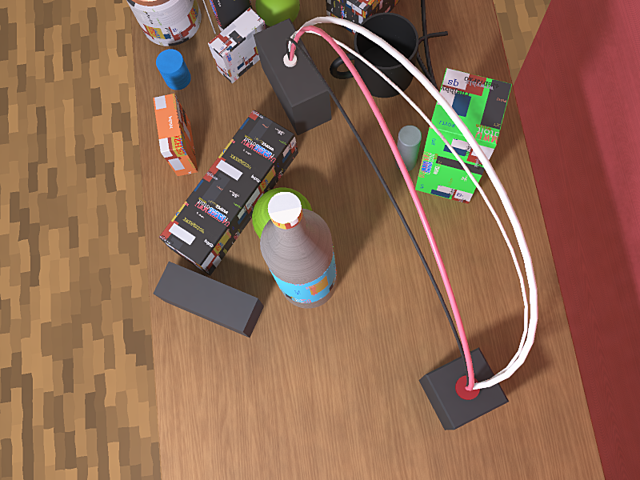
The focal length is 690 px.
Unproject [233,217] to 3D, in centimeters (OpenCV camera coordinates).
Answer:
(-10.9, -2.9, 86.5)

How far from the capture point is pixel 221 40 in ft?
3.027

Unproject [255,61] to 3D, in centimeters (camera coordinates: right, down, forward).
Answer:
(-9.3, -25.7, 98.9)

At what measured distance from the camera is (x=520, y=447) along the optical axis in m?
0.833

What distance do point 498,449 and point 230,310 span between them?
36.7cm

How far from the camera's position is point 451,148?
0.684 meters

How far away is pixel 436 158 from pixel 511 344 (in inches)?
10.08

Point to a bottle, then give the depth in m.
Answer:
[299,252], 0.683 m

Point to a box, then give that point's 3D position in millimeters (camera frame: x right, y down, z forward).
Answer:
(175,134), at (-184, -134, 877)

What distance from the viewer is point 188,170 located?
37.09 inches

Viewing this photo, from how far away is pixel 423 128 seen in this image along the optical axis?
95.3cm

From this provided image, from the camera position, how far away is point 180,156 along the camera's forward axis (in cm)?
89.4

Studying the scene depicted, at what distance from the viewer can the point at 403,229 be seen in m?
0.915

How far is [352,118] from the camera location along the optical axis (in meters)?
0.962

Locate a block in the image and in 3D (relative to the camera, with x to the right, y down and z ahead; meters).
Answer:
[209,299], at (-0.136, 0.073, 0.847)

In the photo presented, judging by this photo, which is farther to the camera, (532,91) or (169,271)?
(532,91)

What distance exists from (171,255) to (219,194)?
0.117m

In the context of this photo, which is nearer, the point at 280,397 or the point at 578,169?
the point at 280,397

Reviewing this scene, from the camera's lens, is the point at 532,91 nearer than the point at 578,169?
No

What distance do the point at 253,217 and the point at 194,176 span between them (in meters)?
0.131
